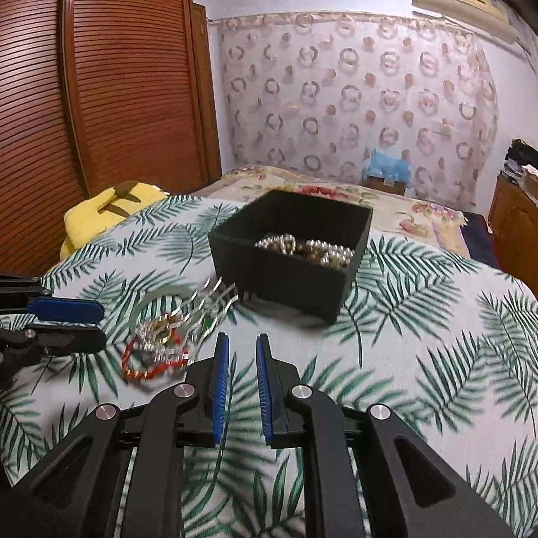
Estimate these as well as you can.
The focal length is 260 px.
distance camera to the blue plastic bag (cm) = 161
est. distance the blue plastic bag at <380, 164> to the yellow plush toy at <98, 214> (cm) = 189
